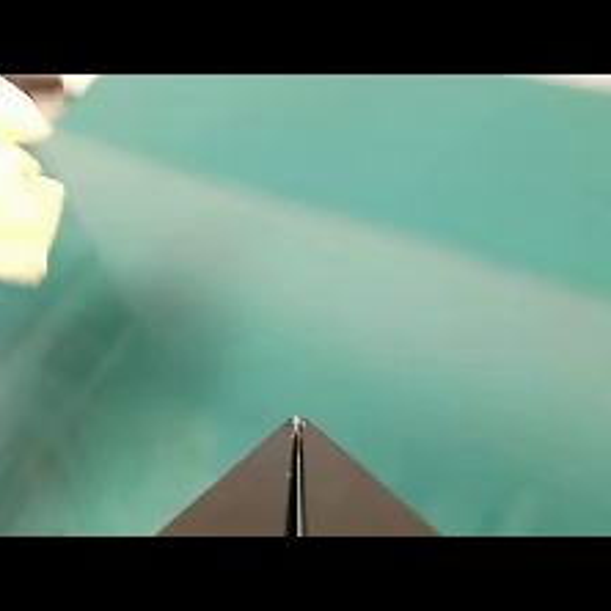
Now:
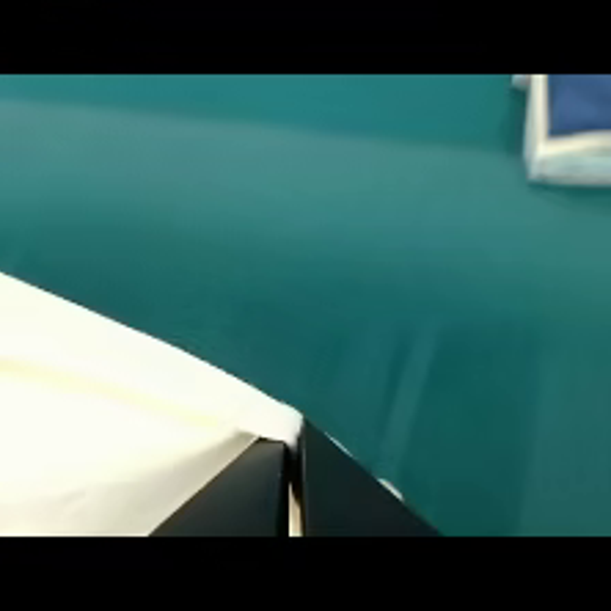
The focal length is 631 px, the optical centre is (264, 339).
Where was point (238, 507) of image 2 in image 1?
on the gripper
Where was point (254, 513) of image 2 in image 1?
on the gripper
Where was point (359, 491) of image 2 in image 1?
on the gripper
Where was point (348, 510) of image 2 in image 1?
on the gripper
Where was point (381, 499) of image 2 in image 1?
on the gripper
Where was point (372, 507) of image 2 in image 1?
on the gripper
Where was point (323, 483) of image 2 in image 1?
on the gripper
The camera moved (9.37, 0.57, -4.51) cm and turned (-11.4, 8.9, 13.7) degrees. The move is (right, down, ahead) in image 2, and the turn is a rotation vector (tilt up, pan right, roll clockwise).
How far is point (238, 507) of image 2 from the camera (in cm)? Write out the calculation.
Match in image 1: it moves with the camera, so can't triangulate
Estimated depth ≈ 11.5 cm
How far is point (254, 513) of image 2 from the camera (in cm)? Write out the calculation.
Match in image 1: it moves with the camera, so can't triangulate
Estimated depth ≈ 11.3 cm
